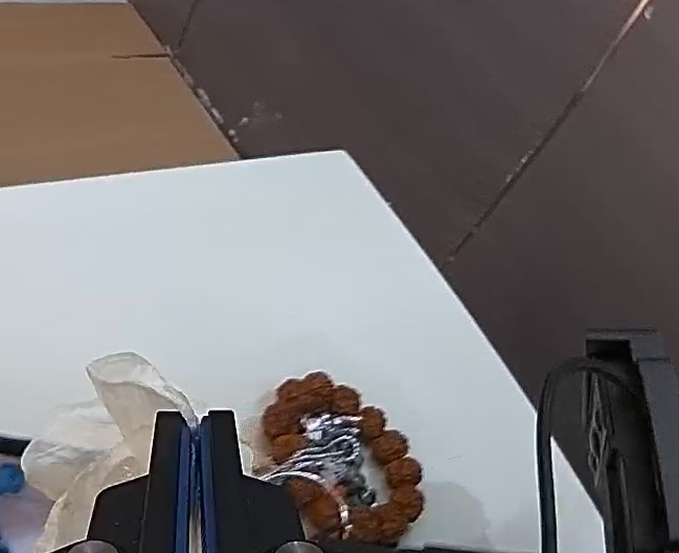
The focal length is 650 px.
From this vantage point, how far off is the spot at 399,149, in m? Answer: Maybe 0.910 m.
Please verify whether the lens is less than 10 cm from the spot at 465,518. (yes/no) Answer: No
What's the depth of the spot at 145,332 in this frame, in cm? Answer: 31.6 cm from the camera.
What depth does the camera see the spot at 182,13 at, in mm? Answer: I'd estimate 1225 mm.
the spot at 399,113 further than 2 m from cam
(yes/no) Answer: No
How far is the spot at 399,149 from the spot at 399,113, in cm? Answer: The distance is about 5.1 cm.
